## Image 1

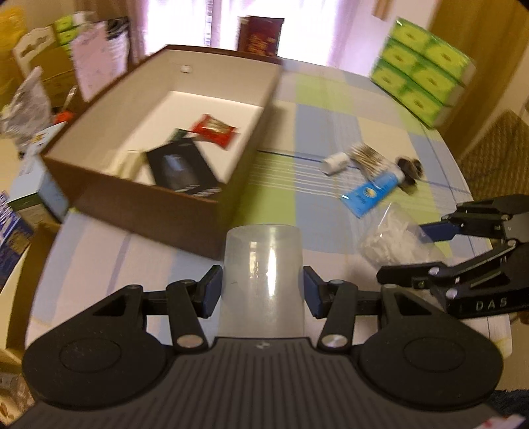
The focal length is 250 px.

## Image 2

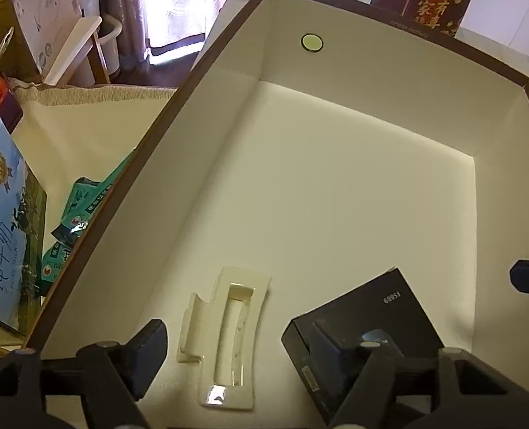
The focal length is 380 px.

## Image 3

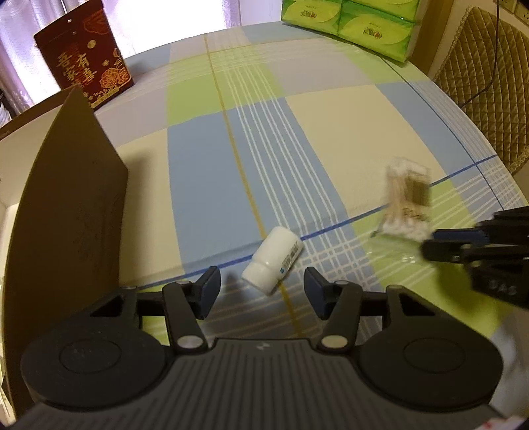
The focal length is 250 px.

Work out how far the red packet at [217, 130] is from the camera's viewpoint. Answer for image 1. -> 39.3cm.
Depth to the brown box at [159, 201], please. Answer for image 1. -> 21.0cm.
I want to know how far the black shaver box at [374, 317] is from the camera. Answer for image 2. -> It's 20.7cm away.
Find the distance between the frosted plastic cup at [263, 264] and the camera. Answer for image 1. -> Around 13.4cm.
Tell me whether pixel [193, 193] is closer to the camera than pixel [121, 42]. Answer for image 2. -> Yes
